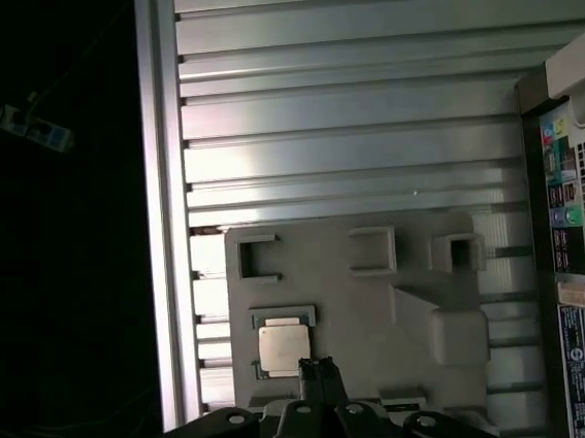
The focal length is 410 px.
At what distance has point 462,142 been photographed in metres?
0.367

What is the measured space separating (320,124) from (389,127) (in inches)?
2.43

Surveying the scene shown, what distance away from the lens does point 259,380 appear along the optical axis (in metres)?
0.350

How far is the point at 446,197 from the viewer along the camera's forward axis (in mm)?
365

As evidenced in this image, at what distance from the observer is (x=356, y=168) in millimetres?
368

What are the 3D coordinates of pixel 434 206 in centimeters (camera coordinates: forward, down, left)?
(36.5, -1.1, -12.6)

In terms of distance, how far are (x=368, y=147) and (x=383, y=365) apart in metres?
0.192

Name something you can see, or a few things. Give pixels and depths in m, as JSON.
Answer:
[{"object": "grey fixture plate", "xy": [369, 309], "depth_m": 0.354}, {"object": "cpu", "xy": [282, 348], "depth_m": 0.340}]

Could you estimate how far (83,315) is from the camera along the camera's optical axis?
1181 millimetres

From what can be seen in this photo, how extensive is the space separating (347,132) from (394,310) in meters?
0.163

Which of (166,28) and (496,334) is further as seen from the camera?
(166,28)

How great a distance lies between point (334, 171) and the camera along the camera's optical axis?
1.213 ft

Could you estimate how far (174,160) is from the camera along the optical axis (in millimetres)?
373

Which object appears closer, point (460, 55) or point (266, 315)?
point (266, 315)

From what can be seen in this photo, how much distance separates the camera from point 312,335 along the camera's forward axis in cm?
35.4

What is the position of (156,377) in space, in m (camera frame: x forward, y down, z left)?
(1.166, 0.465, 0.399)

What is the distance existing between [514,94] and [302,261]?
0.238 m
